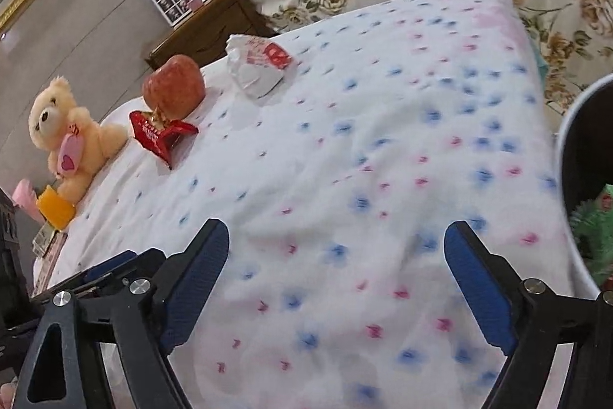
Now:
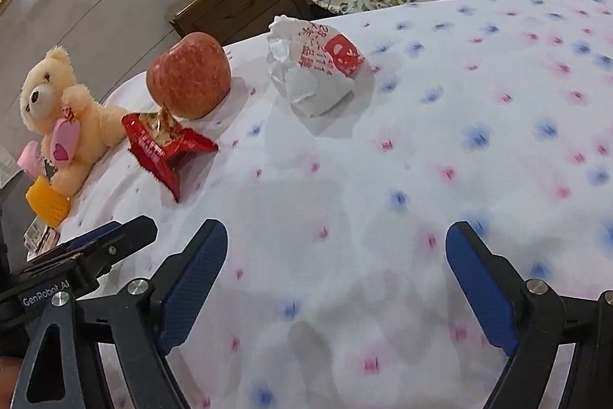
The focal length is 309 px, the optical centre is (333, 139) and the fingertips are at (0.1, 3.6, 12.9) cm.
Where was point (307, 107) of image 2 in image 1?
[254, 90]
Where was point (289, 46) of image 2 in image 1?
[240, 52]
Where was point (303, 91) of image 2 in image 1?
[250, 79]
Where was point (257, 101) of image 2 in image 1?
[224, 97]
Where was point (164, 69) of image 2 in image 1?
[156, 81]
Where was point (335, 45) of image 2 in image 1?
[271, 50]
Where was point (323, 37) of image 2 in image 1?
[262, 45]
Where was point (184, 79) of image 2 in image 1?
[171, 87]
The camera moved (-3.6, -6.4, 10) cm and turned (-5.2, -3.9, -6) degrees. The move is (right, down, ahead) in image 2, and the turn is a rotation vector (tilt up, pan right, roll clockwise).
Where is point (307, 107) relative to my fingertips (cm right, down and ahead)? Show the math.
Match in image 1: (254, 90)
Lens distortion: small
With the camera's turn undone = (254, 90) rotated by (5.2, 3.9, 6) degrees = (282, 55)
Parallax in y = 55 - 107 = -52 px
Pixels from centre = 55 - 139 = -84 px
Depth = (focal length · move down - pixels from centre · move ahead) / parallax = (309 · (-6.4) - (-84) · 10) / (-52) = (-1977.6 - (-840)) / (-52) = -1137.6 / (-52) = 21.9 cm
Right of the camera = (x - centre x) · depth / focal length = (307 - 333) · 21.9 / 309 = -1.8 cm
Down from the camera = (y - centre y) · depth / focal length = (107 - 139) · 21.9 / 309 = -2.3 cm
From the fingertips = (right, down, depth) - fingertips = (-1.8, -2.3, 21.9) - (0.1, 3.6, 12.9) = (-1.9, -5.9, 9.0) cm
Between the fingers? no
